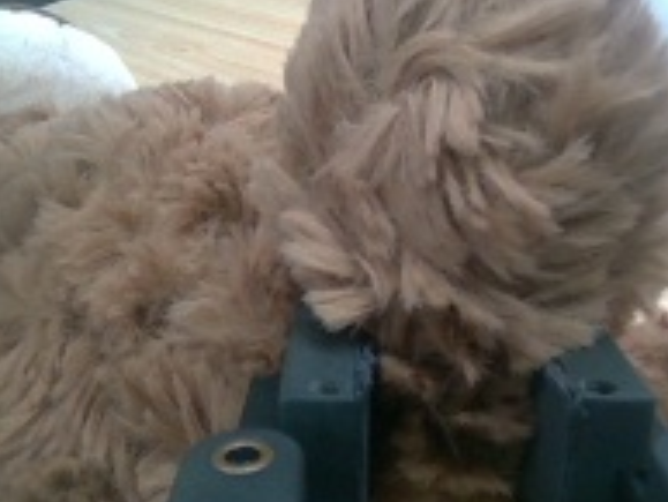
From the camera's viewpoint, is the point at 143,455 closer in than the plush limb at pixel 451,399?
no
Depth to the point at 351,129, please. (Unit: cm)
9.3cm
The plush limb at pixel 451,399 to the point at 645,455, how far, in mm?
24mm
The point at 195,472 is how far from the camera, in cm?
7.0cm
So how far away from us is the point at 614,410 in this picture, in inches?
3.0in
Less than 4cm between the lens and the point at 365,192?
no
